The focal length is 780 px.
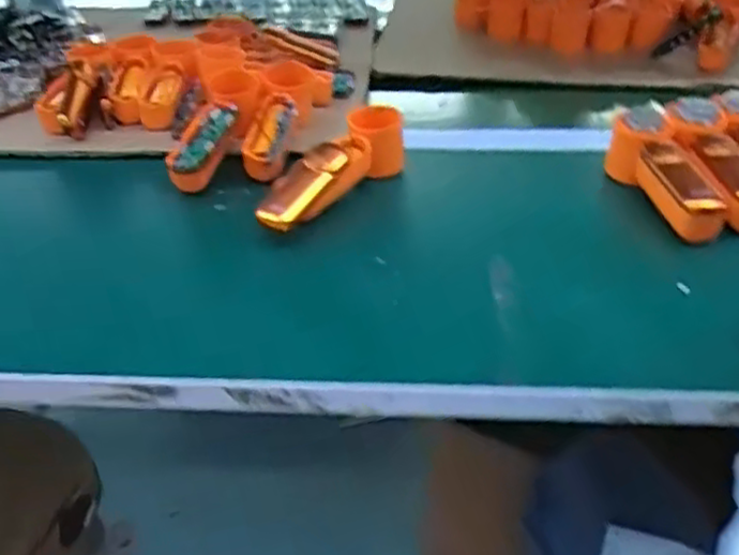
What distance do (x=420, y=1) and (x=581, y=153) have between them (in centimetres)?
35.7

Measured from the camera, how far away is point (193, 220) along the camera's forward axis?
1.942 feet

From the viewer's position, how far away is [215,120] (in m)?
0.583

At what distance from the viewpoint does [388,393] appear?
0.410 meters

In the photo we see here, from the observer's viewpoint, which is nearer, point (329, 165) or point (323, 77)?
point (329, 165)

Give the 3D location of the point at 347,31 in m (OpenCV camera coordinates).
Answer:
(-0.025, -0.280, 0.885)

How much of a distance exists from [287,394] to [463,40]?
2.025 ft

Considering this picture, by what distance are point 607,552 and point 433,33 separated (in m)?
0.620

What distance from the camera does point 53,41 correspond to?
30.96 inches

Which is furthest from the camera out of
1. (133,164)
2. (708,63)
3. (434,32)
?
(434,32)

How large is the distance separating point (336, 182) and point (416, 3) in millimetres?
430

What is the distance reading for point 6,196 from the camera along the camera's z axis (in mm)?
620

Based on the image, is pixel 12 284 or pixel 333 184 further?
pixel 12 284

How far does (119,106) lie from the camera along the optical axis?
2.094 feet

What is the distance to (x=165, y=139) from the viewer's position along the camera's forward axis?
63.3 centimetres

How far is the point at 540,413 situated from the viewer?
1.359 ft

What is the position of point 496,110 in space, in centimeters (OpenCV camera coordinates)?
(12.9, -16.9, 78.9)

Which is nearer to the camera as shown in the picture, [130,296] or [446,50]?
[130,296]

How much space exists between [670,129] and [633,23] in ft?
1.074

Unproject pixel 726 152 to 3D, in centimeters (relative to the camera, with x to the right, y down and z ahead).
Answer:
(25.3, -8.8, 55.1)

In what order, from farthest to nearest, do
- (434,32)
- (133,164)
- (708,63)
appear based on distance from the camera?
(434,32), (708,63), (133,164)

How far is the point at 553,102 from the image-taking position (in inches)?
31.10

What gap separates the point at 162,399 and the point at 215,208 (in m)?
0.181
